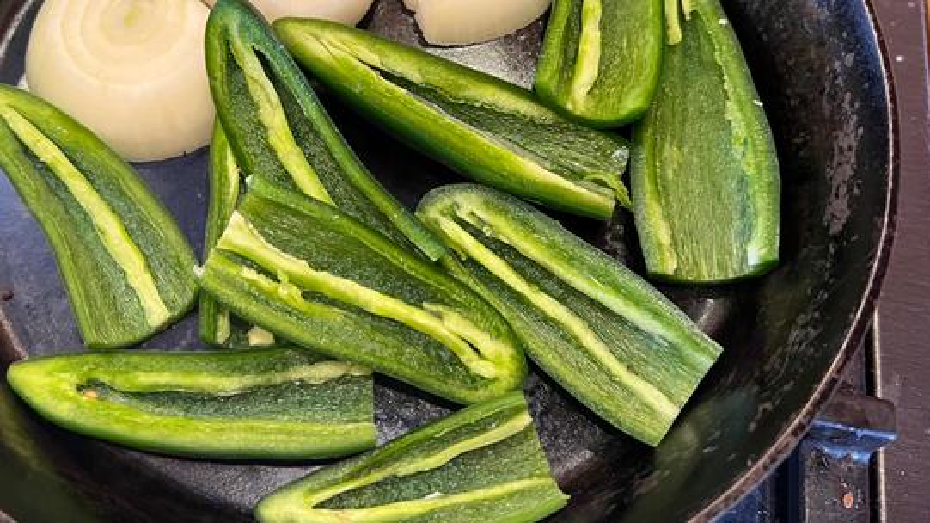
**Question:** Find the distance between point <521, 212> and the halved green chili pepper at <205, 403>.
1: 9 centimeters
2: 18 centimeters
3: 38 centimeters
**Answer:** 1

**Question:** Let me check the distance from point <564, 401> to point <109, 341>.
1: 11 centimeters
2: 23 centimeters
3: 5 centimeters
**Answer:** 1

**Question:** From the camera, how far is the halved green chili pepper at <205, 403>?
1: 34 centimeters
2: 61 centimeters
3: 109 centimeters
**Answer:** 1

